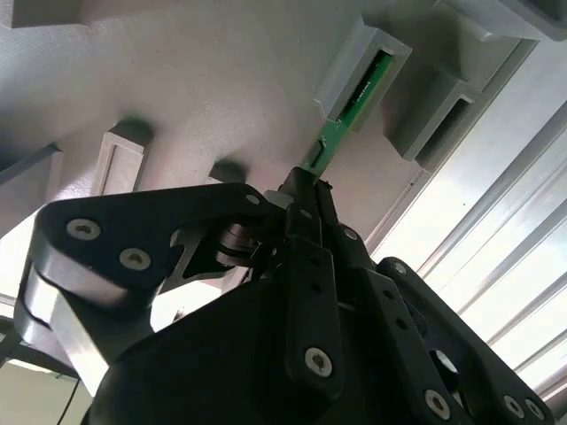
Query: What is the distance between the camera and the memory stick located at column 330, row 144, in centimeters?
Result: around 15 cm
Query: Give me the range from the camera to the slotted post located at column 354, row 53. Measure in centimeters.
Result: around 13 cm
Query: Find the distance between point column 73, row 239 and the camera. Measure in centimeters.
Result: around 7 cm
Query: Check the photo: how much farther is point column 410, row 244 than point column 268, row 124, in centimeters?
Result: around 4 cm
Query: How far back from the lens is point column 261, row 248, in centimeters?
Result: around 12 cm
